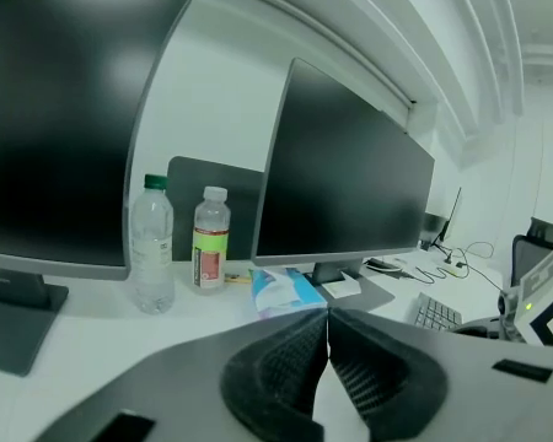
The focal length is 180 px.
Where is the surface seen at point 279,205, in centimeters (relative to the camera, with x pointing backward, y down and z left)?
(-27.0, -2.2, -0.4)

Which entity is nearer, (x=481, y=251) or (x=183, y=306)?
(x=183, y=306)

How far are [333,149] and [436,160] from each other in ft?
4.108

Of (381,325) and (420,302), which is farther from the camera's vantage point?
(420,302)

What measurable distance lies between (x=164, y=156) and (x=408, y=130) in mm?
1410

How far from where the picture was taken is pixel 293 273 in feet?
1.207

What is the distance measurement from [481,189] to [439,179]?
695 millimetres

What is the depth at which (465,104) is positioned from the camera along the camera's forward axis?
2.763ft

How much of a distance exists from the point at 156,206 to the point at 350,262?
45.0cm

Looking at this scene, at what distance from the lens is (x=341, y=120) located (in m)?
0.276

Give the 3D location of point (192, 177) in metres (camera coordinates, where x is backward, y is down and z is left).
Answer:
(-0.394, -0.091, 0.182)

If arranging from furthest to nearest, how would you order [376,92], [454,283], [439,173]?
1. [439,173]
2. [376,92]
3. [454,283]

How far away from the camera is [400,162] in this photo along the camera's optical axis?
36.3 centimetres

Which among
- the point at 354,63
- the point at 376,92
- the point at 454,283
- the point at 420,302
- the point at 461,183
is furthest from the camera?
the point at 461,183

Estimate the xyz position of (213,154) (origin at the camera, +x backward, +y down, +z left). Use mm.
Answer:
(-649, -234, 230)

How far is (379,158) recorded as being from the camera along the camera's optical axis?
331 mm

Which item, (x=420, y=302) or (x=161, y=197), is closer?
(x=161, y=197)

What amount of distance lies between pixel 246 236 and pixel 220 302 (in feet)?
0.609

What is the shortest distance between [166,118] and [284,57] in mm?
512

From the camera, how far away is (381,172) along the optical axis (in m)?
0.343

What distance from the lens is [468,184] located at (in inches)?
46.45

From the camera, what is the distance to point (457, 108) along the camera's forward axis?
36.22 inches

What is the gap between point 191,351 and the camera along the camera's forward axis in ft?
0.205
